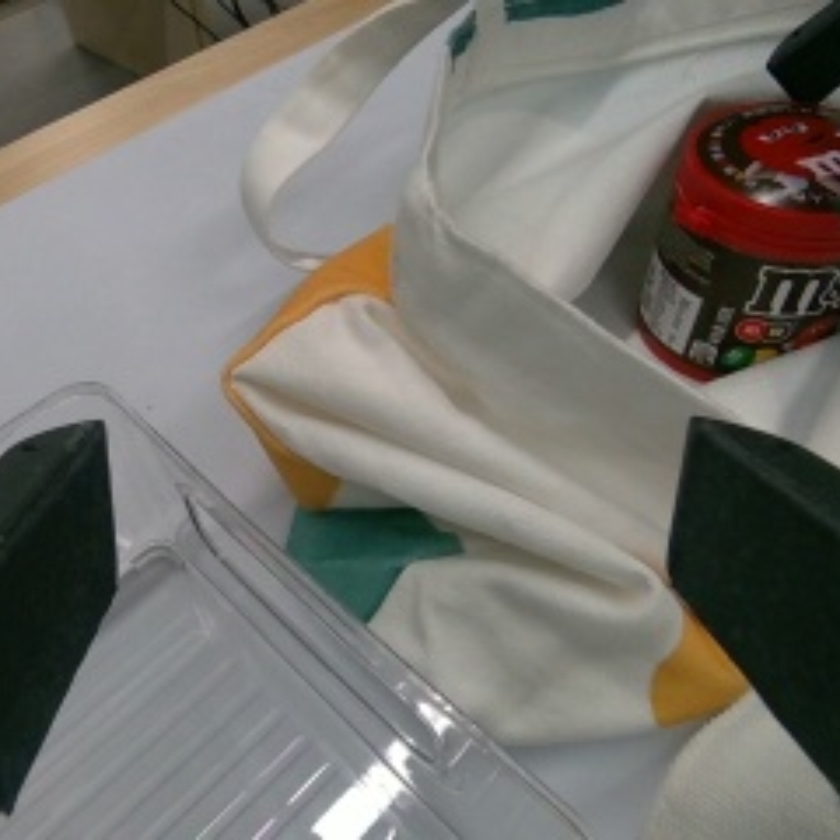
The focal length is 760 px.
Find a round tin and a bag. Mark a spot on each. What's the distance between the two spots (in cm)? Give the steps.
Round tin: at (757, 288), depth ≈ 23.1 cm
Bag: at (456, 400), depth ≈ 19.3 cm
Offset in the image plane ≈ 10.6 cm
Depth offset = 23.1 - 19.3 = 3.8 cm
Straight-line distance = √(offset in the image plane² + depth offset²) = √(10.6² + 3.8²) = 11.3 cm
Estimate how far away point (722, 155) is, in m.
0.23
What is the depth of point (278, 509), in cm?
25.2
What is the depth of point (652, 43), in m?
0.31
